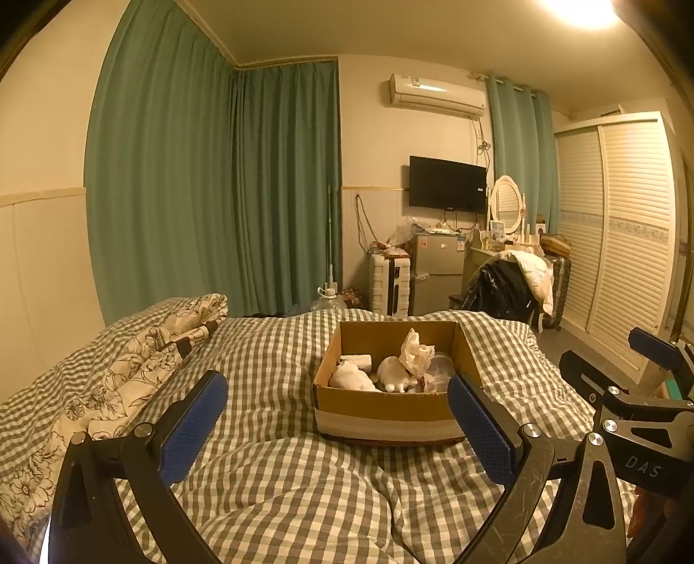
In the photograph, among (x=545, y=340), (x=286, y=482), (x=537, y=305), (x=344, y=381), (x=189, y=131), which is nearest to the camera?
(x=286, y=482)

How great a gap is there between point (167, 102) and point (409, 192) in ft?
6.107

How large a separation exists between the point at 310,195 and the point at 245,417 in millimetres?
2052

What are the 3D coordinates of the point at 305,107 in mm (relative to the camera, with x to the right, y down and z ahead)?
(-342, -1534, 1964)

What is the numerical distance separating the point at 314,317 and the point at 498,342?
39.8 centimetres

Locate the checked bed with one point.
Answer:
[278,487]

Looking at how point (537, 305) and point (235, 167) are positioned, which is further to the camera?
point (235, 167)

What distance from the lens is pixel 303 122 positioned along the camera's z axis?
199.3 centimetres

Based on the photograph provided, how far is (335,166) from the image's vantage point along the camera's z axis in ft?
6.863

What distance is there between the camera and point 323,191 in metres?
2.177

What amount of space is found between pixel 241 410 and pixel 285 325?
206 mm

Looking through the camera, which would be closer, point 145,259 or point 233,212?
point 145,259

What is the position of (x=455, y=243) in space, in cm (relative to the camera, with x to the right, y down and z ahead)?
(81.2, -29.7, 187.5)

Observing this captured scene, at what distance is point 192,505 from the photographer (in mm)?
197

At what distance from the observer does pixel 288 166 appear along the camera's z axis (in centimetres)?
209.3

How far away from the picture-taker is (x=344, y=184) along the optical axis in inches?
84.06

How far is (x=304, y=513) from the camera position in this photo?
18.3 centimetres

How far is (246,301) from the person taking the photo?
2.291 meters
